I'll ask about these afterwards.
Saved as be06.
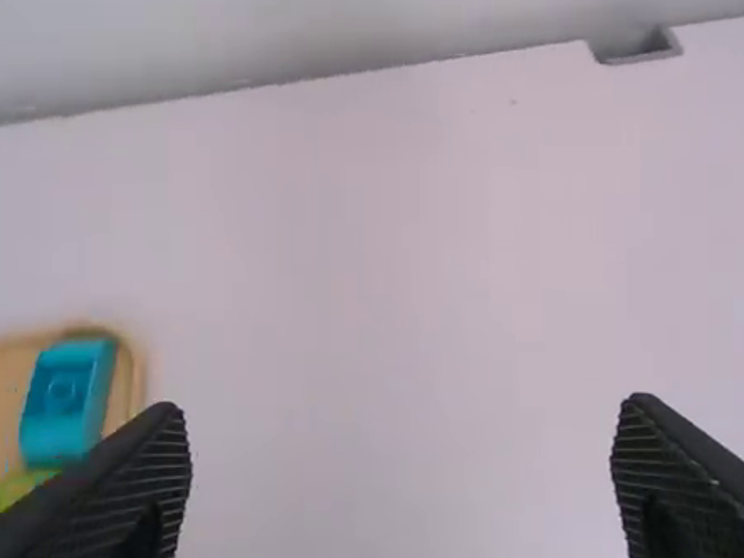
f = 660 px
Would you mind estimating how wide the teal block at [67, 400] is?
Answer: about 38 millimetres
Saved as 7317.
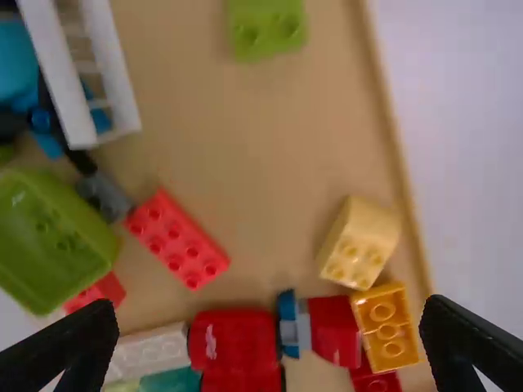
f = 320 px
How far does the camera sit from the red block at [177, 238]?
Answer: about 193 millimetres
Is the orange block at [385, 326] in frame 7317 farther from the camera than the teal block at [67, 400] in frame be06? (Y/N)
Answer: N
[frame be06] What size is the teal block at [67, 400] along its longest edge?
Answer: about 61 millimetres
